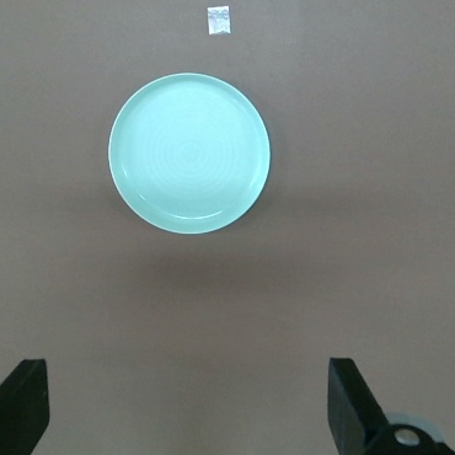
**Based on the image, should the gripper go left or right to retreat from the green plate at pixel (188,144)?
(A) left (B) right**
B

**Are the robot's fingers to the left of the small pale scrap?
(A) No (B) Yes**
B

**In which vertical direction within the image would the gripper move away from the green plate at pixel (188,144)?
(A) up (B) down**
B

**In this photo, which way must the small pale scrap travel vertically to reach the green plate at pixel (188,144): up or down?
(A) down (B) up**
A

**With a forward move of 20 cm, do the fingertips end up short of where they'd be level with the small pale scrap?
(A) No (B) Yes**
B

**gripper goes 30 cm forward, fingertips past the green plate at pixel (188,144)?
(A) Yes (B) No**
B

